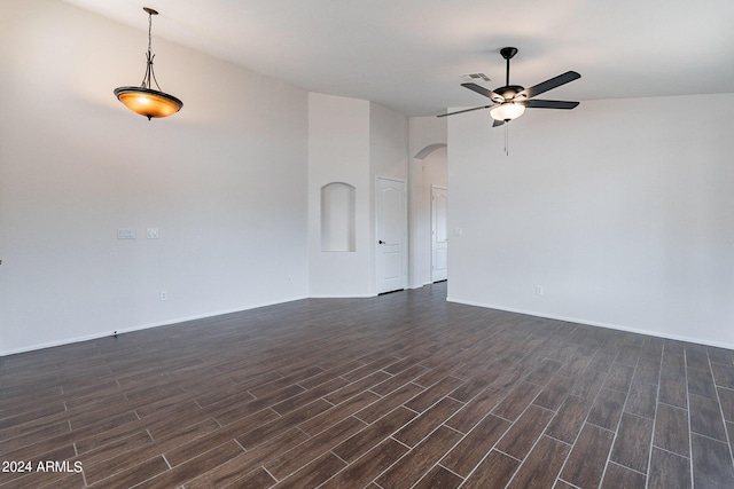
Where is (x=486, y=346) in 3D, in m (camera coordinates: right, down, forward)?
(1.31, 1.11, 3.56)

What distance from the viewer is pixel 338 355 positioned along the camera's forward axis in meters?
3.27

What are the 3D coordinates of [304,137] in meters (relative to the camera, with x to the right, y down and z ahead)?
(-1.12, -1.90, 5.83)

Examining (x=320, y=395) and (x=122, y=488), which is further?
(x=320, y=395)

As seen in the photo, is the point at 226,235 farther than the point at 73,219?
Yes

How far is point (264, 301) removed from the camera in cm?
527

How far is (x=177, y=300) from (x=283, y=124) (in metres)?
3.20

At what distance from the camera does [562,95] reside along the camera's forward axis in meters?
4.36

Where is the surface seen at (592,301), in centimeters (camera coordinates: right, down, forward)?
(307, 78, 445)

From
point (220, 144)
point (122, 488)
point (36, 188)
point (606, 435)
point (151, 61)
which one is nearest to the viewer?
point (122, 488)

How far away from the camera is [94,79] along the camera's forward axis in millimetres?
3623

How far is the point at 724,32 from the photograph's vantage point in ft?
9.02

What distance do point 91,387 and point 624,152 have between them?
6170 mm

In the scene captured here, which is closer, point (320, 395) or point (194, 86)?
point (320, 395)

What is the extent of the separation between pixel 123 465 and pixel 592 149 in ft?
18.5

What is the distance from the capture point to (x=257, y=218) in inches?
203

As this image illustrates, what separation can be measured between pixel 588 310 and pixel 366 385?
3.56 meters

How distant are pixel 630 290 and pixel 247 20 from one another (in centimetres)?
553

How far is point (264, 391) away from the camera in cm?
255

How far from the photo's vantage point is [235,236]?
490cm

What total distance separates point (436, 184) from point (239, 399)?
263 inches

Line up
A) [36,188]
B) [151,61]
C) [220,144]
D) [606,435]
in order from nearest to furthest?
[606,435] < [36,188] < [151,61] < [220,144]

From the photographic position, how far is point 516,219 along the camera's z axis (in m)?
5.07
